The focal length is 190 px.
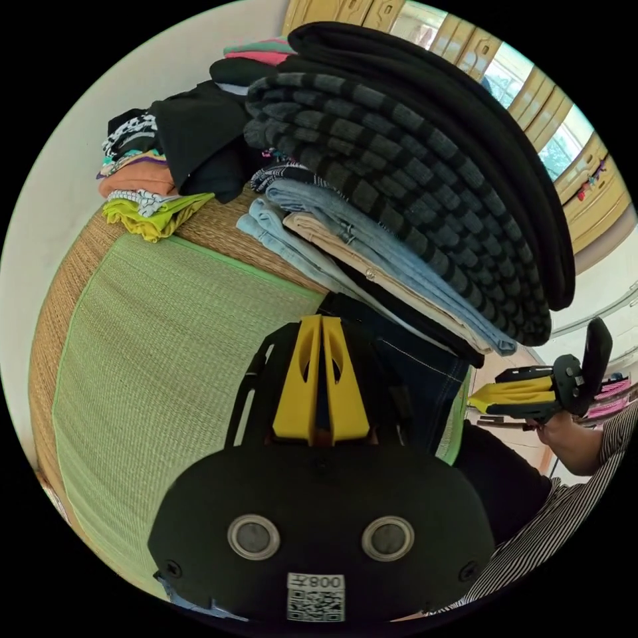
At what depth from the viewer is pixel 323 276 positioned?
0.891ft

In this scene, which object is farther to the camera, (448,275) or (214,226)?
(214,226)

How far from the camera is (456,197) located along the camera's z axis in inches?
3.95

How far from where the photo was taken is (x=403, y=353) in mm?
267

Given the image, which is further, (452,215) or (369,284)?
(369,284)

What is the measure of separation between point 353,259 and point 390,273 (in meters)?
0.051

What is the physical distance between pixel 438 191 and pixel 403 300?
0.493ft

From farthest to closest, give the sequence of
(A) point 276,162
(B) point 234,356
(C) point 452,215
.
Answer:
(B) point 234,356 > (A) point 276,162 > (C) point 452,215

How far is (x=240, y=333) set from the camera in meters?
0.244

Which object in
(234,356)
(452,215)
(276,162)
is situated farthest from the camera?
(234,356)

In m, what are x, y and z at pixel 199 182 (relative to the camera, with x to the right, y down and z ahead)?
(-0.165, -0.188, 0.170)

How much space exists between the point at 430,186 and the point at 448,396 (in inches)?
11.72

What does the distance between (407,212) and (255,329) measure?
0.226m

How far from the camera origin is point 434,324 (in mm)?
249

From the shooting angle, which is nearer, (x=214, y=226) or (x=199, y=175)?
(x=199, y=175)

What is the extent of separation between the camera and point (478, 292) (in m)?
0.151

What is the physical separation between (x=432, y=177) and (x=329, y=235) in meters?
0.132

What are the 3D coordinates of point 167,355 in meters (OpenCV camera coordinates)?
(-0.229, 0.045, 0.214)

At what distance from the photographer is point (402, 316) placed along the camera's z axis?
0.850ft

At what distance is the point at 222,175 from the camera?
0.566ft

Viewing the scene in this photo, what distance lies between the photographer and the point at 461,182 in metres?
0.089

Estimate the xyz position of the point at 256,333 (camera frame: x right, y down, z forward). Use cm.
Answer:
(-9.2, 1.1, 24.8)

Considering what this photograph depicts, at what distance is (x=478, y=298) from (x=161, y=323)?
16.58 inches
